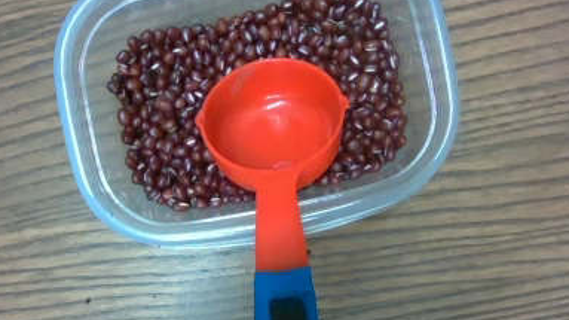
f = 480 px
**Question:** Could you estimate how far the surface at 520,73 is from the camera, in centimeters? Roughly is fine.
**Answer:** That's 27 centimeters.

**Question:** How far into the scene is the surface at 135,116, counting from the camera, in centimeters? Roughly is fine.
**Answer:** Roughly 23 centimeters.

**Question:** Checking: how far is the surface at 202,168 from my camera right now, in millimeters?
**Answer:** Roughly 234 millimeters from the viewpoint.

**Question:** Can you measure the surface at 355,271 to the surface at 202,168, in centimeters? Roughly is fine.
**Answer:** Straight line: 10 centimeters.

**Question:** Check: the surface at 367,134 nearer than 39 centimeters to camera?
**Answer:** Yes

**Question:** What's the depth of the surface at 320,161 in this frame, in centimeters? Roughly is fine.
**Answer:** The camera is 20 centimeters from the surface at 320,161.

